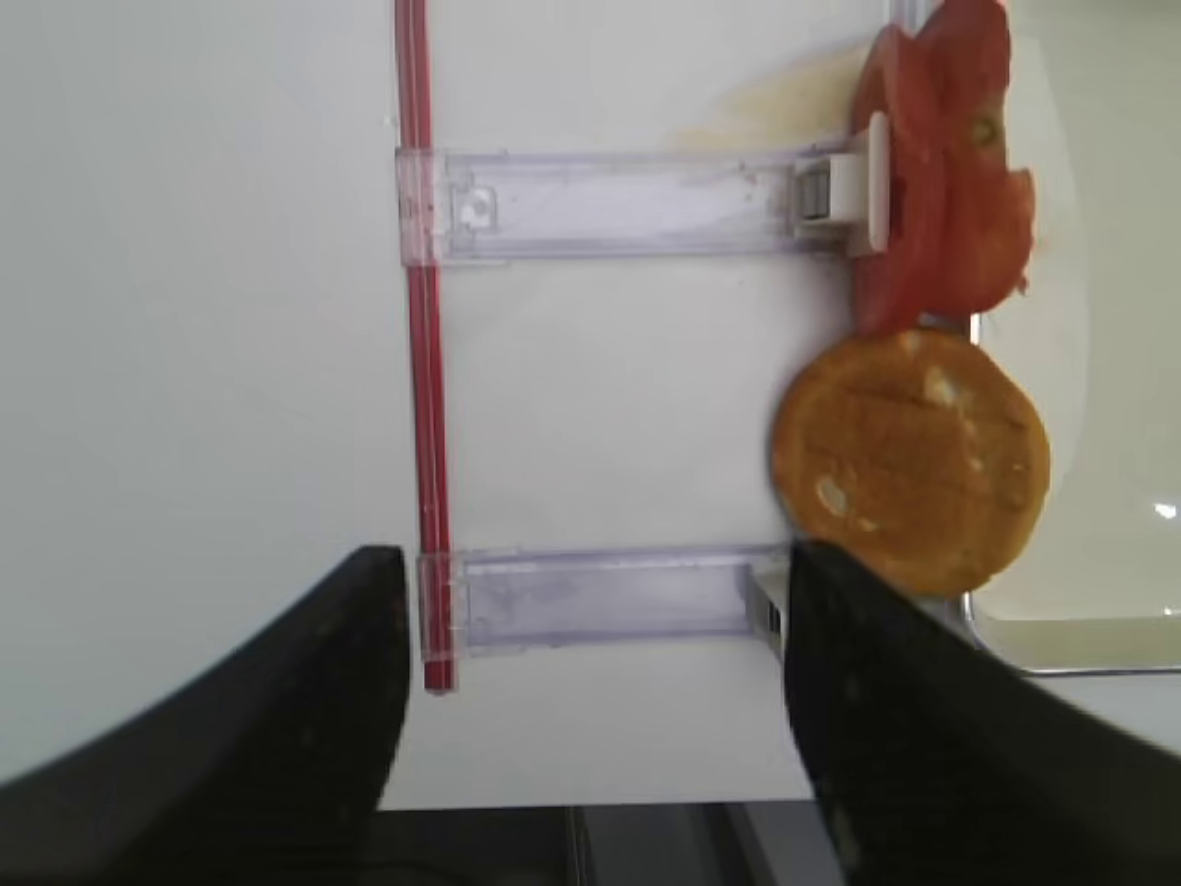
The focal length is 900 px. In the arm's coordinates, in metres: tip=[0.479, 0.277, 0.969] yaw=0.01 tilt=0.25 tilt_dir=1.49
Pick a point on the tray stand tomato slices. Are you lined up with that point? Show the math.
Tray stand tomato slices: at (942, 167)
Where the gripper would land: (577, 408)
Error right in the picture ≈ 0.102 m
Error up in the picture ≈ 0.075 m
Picture right, in the arm's axes = (cos(yaw), sin(yaw)) = (cos(0.01), sin(0.01)) = (1.000, 0.010)
Picture up, in the arm's axes = (-sin(yaw), cos(yaw)) = (-0.010, 1.000)
Move = error right × picture right + error up × picture up = 0.102 × (1.000, 0.010) + 0.075 × (-0.010, 1.000) = (0.101, 0.076) m
Goal = tip + move = (0.479, 0.277) + (0.101, 0.076) = (0.580, 0.353) m
Length of the move = √(0.101² + 0.076²) = 0.126 m
Lined up (within 0.02 m)? 0.126 ≥ 0.02, so no
